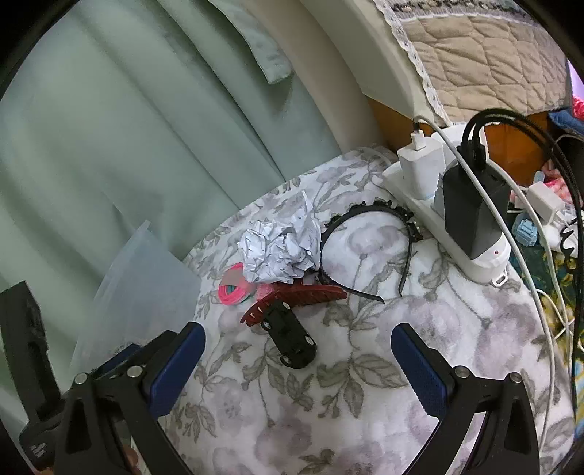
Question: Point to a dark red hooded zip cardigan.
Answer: I don't see a dark red hooded zip cardigan.

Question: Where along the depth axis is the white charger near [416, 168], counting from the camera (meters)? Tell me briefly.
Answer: 0.172 metres from the camera.

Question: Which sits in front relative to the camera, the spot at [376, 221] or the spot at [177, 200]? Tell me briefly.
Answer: The spot at [376, 221] is closer.

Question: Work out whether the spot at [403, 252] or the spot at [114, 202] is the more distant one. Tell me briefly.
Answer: It would be the spot at [114, 202].

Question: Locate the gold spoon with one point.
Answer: I can't see the gold spoon here.

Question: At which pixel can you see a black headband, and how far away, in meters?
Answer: [363, 209], 0.273 metres

